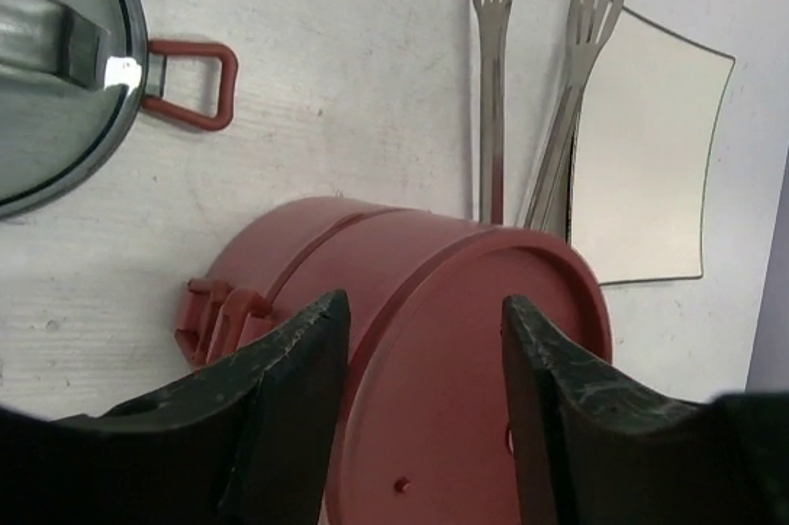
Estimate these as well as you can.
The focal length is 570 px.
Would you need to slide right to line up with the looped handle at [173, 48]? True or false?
false
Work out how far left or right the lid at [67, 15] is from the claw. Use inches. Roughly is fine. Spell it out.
five inches to the left
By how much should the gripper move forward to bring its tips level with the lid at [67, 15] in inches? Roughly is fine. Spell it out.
four inches
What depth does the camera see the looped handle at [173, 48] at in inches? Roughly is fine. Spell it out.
nine inches
